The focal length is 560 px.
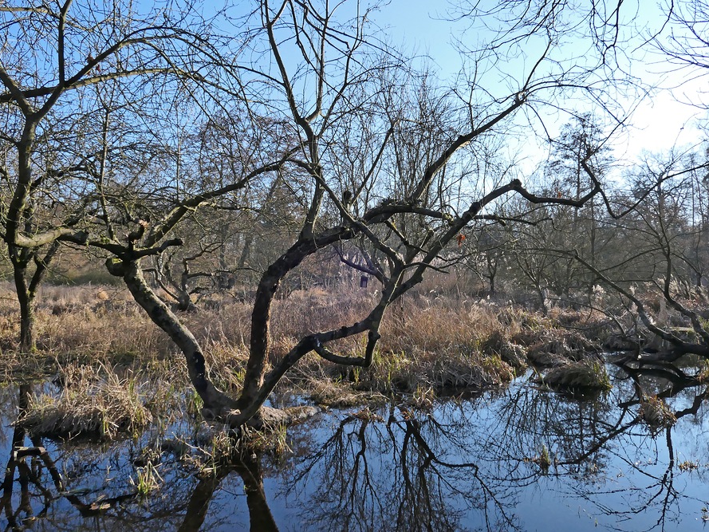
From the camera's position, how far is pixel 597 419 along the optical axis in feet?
24.7

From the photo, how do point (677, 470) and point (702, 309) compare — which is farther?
point (702, 309)

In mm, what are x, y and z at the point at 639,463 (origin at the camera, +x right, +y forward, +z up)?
(3014, 5987, -2095)

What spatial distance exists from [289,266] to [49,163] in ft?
7.92

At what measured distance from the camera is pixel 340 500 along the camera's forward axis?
5295 millimetres

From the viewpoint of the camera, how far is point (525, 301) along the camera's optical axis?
1652 cm

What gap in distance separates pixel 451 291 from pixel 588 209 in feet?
14.8

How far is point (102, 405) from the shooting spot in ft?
22.2

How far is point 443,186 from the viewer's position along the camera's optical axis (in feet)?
31.2

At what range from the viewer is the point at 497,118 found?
568 cm

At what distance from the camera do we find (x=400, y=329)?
441 inches

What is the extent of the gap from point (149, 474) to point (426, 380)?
4817mm

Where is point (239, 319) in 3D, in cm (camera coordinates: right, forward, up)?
(-234, 1130, -109)

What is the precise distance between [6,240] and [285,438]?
11.8ft

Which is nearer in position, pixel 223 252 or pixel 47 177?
pixel 47 177

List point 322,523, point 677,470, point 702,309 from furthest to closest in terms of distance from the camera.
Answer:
point 702,309
point 677,470
point 322,523

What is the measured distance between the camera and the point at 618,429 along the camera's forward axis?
710 centimetres

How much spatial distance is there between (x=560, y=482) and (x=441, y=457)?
1297 mm

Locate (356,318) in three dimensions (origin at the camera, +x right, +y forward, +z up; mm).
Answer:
(48, 11777, -1110)

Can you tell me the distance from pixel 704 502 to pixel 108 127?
21.2 feet

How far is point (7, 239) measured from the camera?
171 inches

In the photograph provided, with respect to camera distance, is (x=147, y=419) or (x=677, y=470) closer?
(x=677, y=470)

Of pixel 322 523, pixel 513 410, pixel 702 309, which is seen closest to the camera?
pixel 322 523
